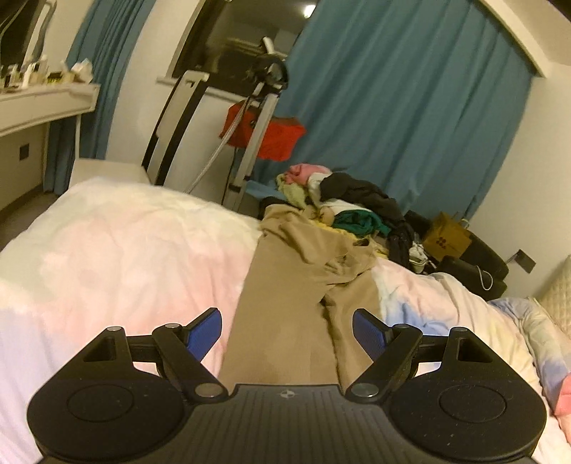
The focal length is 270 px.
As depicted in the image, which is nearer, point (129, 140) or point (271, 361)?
point (271, 361)

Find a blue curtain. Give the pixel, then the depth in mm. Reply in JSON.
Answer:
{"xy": [393, 125], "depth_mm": 1404}

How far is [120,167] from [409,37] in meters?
1.772

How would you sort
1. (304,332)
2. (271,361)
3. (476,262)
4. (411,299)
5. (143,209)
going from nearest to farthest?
(271,361), (304,332), (143,209), (411,299), (476,262)

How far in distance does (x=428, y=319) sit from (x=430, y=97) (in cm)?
144.4

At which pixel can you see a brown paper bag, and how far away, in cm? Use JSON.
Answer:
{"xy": [446, 239], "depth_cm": 153.9}

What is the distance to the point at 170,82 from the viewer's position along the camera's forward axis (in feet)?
4.012

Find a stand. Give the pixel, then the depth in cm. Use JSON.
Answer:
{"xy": [258, 137], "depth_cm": 91.9}

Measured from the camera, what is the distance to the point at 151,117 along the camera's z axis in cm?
132.1

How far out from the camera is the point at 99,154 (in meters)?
1.313

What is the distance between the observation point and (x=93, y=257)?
0.288 m

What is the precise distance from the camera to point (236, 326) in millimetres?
304

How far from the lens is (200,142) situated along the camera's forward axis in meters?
1.434

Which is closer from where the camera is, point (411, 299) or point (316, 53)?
point (411, 299)

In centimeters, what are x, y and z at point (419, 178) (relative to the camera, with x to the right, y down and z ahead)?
(85.0, -45.6, 153.3)

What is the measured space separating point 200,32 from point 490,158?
2.224m

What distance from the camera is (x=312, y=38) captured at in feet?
3.529

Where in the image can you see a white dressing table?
(43, 104)

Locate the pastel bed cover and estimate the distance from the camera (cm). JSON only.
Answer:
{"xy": [125, 250], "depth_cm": 33.0}

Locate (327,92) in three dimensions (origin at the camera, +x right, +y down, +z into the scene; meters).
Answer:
(0.220, -0.882, 1.300)

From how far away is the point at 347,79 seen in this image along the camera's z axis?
124.4 cm

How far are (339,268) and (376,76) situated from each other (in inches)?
52.97
